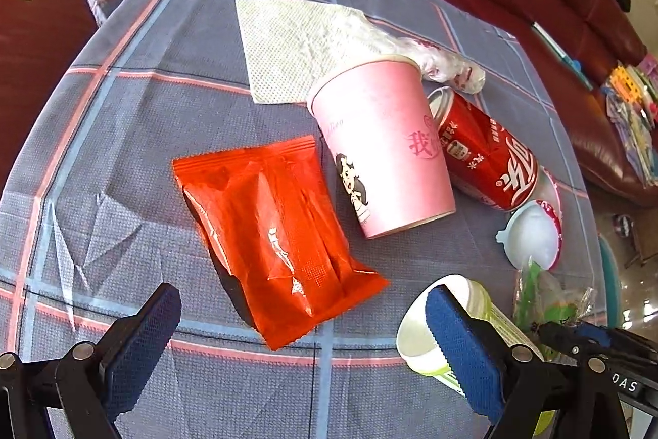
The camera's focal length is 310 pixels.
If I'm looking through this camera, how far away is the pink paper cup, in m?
0.145 meters
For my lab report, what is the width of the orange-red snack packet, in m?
0.065 meters
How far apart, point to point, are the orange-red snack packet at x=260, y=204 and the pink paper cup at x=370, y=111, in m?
0.072 meters
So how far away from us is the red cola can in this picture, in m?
0.173 meters
